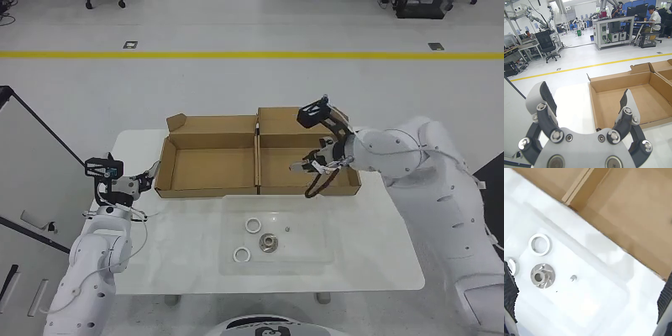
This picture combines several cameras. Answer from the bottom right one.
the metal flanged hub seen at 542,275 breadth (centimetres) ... 5
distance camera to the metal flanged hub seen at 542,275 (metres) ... 0.37
